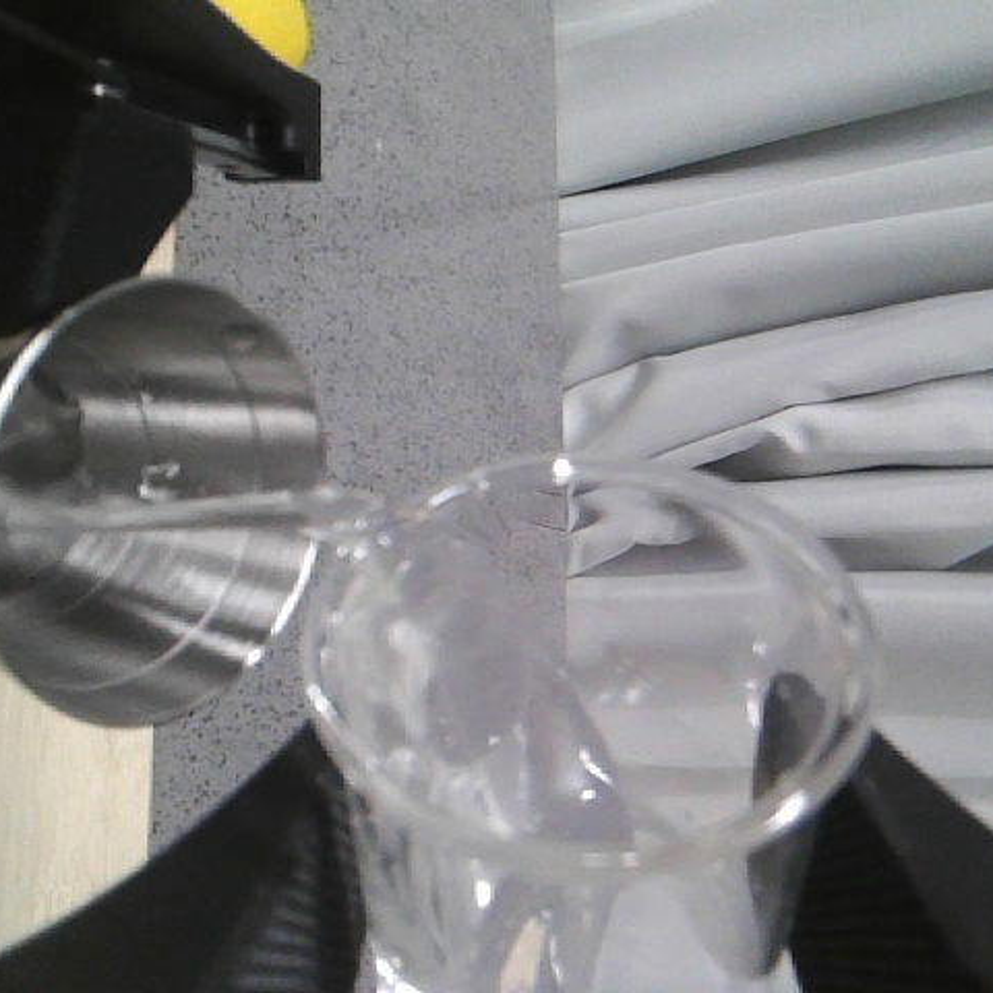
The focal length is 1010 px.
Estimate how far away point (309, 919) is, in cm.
8.2
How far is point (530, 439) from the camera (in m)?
0.558
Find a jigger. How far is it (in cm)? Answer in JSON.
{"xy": [156, 394], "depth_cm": 11.7}
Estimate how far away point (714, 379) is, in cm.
56.8
